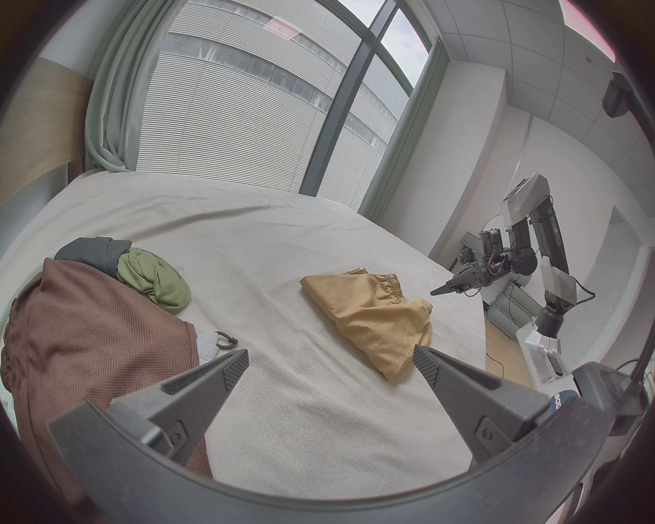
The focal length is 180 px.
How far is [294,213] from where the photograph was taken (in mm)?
797

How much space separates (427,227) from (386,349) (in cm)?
198.4

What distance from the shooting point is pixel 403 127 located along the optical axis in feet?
4.896

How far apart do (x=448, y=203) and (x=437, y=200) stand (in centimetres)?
12.4

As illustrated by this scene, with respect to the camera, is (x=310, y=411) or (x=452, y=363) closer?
(x=452, y=363)

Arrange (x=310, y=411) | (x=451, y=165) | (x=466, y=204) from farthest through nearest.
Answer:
(x=466, y=204)
(x=451, y=165)
(x=310, y=411)

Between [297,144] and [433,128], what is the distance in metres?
1.675

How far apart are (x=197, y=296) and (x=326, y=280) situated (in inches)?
9.41

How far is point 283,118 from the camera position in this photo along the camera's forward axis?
1.030 metres

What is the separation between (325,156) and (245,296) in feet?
4.628

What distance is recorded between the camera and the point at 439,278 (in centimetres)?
78.9

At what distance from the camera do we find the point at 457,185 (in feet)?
5.121

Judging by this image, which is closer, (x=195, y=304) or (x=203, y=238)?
(x=195, y=304)

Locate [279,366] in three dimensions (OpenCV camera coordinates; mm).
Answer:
(-62, 136, 204)

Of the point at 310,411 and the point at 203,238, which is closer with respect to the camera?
the point at 310,411

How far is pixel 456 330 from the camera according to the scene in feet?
1.425

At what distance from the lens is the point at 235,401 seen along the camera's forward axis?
14.6 centimetres

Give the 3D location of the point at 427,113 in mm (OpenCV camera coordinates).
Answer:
(1202, -1784, 1536)

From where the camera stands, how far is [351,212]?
4.899ft

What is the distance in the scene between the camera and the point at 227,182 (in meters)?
0.925

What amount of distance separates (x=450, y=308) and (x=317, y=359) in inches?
21.55

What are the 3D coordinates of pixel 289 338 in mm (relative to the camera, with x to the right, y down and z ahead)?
(-57, 115, 249)

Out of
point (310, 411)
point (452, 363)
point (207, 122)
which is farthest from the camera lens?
point (207, 122)
